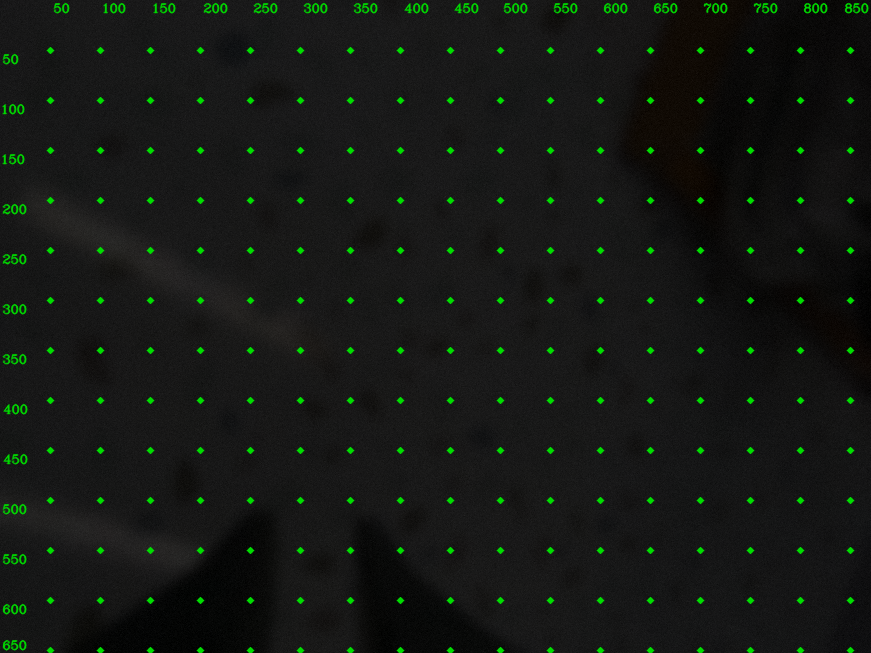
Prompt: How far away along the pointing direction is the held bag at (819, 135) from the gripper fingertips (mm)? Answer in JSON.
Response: {"result_mm": 270}

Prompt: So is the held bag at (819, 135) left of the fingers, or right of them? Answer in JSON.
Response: {"result": "right"}

